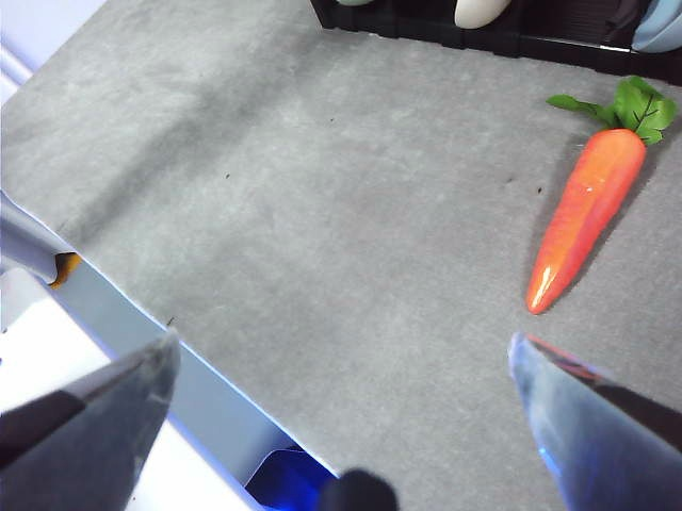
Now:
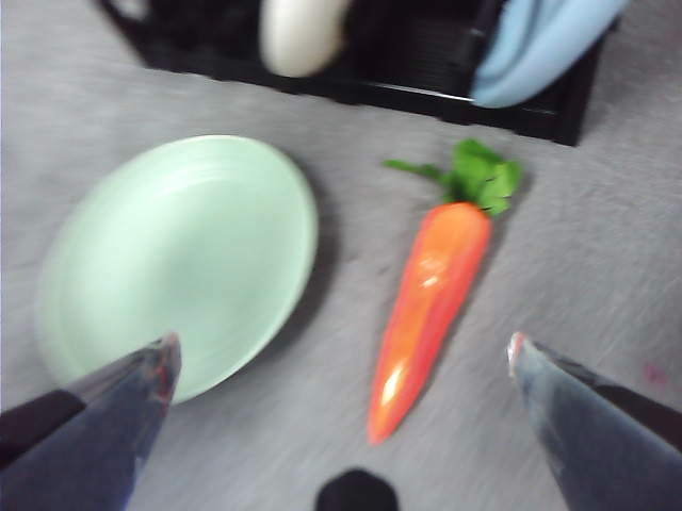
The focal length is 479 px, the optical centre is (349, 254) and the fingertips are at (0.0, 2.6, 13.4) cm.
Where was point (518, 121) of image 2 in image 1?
[671, 72]
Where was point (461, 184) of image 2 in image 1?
[622, 117]
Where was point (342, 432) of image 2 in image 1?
[501, 307]
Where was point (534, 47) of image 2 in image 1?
out of view
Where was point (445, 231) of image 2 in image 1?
[607, 151]
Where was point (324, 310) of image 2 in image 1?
[483, 219]
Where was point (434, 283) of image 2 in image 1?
[593, 195]
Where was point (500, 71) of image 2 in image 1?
[660, 27]
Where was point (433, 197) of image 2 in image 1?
[587, 133]
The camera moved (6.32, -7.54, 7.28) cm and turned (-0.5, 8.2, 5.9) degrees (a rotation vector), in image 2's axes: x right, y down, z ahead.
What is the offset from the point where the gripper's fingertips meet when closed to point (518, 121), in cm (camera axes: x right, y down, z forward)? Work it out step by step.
In image 1: (671, 72)
Lens distortion: small
Without the rotation = (671, 72) rotated by (0.5, -8.2, -5.9) degrees = (562, 55)
Shift in y = 55 − 121 = -66 px
Pixels from centre = 55 − 254 = -199 px
Depth = (focal length × move down − pixels from centre × move ahead) ÷ shift = (479 × (-7.54) − (-199) × 7.28) ÷ (-66) = (-3611.66 − (-1448.72)) ÷ (-66) = -2162.94 ÷ (-66) = 32.8 cm
Right of the camera ≈ 11.4 cm
Down from the camera ≈ -9.0 cm
From the fingertips = (right, down, depth) − fingertips = (11.4, -9.0, 32.8) − (0.0, 2.6, 13.4) = (11.4, -11.6, 19.4) cm
Would closing now pinch that exact spot? no
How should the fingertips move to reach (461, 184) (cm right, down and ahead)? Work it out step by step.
In image 1: (622, 117)
Lens distortion: small
Without the rotation = (622, 117) rotated by (0.5, -8.2, -5.9) degrees = (524, 99)
Shift in y = 99 − 184 = -85 px
Pixels from centre = 99 − 254 = -155 px
Depth = (focal length × move down − pixels from centre × move ahead) ÷ shift = (479 × (-7.54) − (-155) × 7.28) ÷ (-85) = (-3611.66 − (-1128.4)) ÷ (-85) = -2483.26 ÷ (-85) = 29.2 cm
Right of the camera = (x − centre x) × depth ÷ focal length = (461 − 349) × 29.2 ÷ 479 = 6.8 cm
Down from the camera = (y − centre y) × depth ÷ focal length = (184 − 254) × 29.2 ÷ 479 = -4.3 cm
From the fingertips = (right, down, depth) − fingertips = (6.8, -4.3, 29.2) − (0.0, 2.6, 13.4) = (6.8, -6.9, 15.8) cm
Would closing now pinch that exact spot? no
